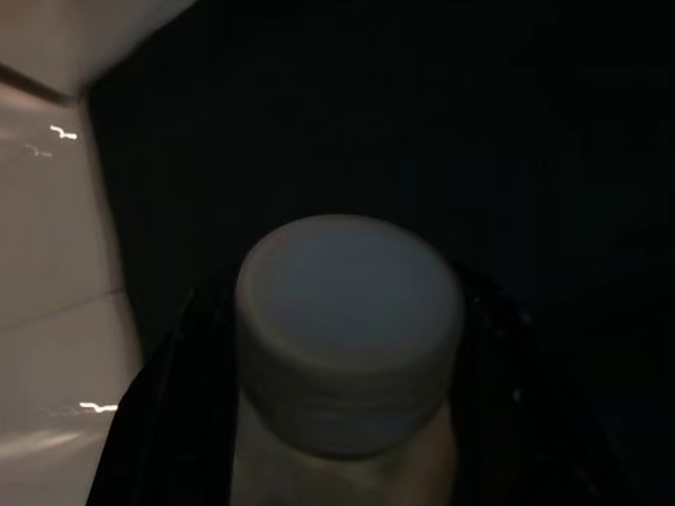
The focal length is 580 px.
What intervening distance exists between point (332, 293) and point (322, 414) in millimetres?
16

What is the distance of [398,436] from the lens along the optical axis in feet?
0.262

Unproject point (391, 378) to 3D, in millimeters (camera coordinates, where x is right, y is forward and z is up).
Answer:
(7, 75, -16)

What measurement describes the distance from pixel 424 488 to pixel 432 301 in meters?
0.028

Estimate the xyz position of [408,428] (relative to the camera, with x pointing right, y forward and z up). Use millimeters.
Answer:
(10, 80, -24)

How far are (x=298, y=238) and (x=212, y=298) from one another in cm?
1.7

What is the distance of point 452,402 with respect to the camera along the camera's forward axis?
0.081 m

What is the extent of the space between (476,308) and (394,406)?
1.8 cm

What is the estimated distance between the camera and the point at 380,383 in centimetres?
7.5

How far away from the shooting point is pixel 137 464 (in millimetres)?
64

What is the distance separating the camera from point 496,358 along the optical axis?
7.6cm

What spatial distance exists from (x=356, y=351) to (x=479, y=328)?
0.70 inches

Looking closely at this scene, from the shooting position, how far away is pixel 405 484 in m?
0.084

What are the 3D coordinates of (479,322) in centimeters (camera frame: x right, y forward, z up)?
(1.9, 8.0, -1.0)

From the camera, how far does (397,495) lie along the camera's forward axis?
8.4 cm

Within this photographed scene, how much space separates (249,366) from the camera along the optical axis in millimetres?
76

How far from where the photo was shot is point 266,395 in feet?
0.251
